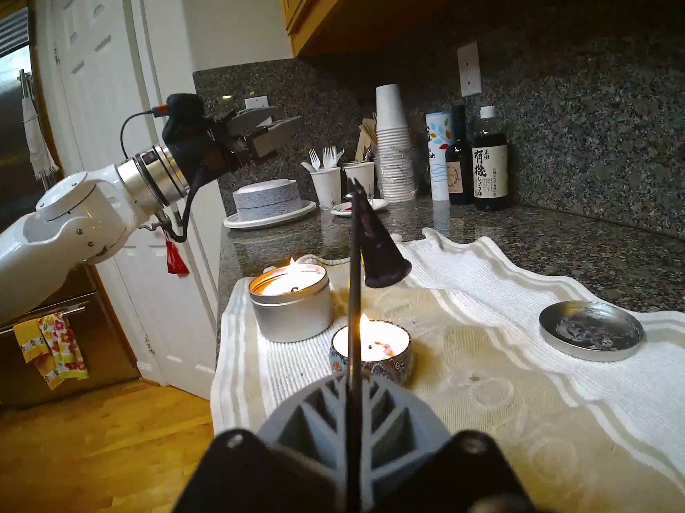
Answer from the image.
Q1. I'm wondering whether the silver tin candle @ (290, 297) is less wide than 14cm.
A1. Yes

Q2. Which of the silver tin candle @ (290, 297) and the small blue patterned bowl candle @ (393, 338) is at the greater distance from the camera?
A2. silver tin candle

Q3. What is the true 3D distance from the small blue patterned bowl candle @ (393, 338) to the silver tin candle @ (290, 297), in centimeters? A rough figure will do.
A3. 10

